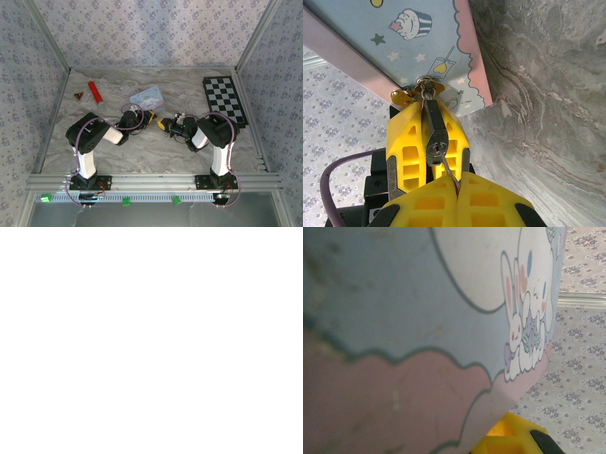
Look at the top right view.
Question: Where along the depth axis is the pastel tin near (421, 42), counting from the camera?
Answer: Roughly 9.9 cm.

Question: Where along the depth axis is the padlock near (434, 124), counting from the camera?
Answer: Roughly 9.9 cm.

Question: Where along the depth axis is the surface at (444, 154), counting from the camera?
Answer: Roughly 10.4 cm.

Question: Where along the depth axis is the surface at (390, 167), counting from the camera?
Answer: Roughly 11.4 cm.

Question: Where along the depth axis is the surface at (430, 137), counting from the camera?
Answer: Roughly 9.6 cm.

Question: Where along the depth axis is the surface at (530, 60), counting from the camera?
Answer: Roughly 10.7 cm.

